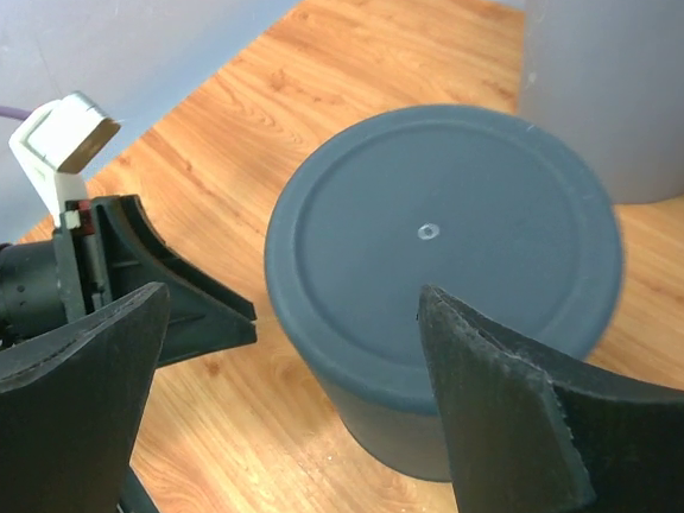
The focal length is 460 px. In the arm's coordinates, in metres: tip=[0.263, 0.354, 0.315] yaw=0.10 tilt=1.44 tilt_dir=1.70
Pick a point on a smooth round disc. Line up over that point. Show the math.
Smooth round disc: at (445, 257)
Going straight down, the gripper lands at: (324, 350)
Offset right in the picture ~ 0.055 m
Offset up in the picture ~ 0.036 m
Picture right, in the arm's axes = (cos(yaw), sin(yaw)) = (cos(0.10), sin(0.10)) = (0.995, 0.100)
Picture up, in the arm's axes = (-sin(yaw), cos(yaw)) = (-0.100, 0.995)
Move = offset right * picture right + offset up * picture up = 0.055 * (0.995, 0.100) + 0.036 * (-0.100, 0.995) = (0.051, 0.041) m
Goal = tip + move = (0.263, 0.354) + (0.051, 0.041) = (0.314, 0.395) m
Length of the move = sqrt(0.051**2 + 0.041**2) = 0.065 m
Lined up to begin with (within 0.02 m)? 0.065 >= 0.02, so no
